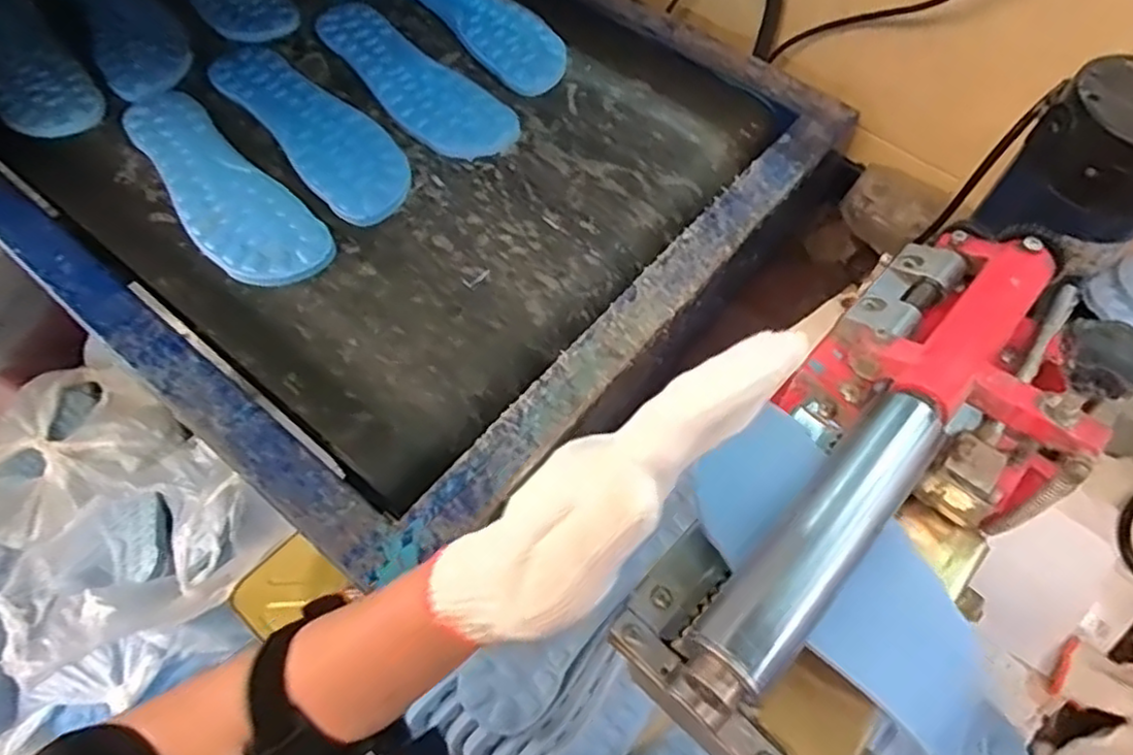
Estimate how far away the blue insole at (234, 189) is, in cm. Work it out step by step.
Endpoints: (127, 108), (306, 279)
True size ≈ 21.0 cm
Apparent size = √((306 - 127)² + (279 - 108)²) = 248 px
Focal length ≈ 690 px
Distance = focal length × true size / apparent size = 690 × 21.0 / 248 = 58.4 cm
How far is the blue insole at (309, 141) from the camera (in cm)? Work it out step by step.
Endpoints: (233, 50), (396, 212)
True size ≈ 20.7 cm
Apparent size = √((396 - 233)² + (212 - 50)²) = 230 px
Distance = focal length × true size / apparent size = 690 × 20.7 / 230 = 62.1 cm
